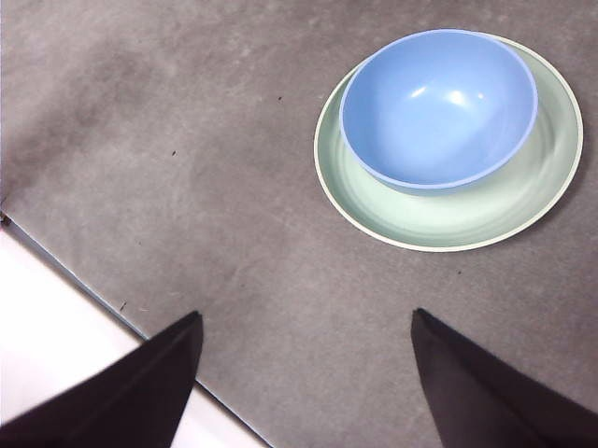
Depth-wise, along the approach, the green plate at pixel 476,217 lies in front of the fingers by 20.1 centimeters.
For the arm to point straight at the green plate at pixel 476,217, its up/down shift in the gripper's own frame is 4.2 centimeters down.
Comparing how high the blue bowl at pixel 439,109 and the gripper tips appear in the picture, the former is higher.
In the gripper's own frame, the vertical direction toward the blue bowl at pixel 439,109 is up.
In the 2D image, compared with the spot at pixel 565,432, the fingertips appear higher.
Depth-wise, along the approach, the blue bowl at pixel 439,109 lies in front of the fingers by 27.7 centimeters.
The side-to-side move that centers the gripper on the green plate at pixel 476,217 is 13.1 centimeters right.
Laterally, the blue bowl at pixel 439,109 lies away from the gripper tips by 11.6 centimeters right.
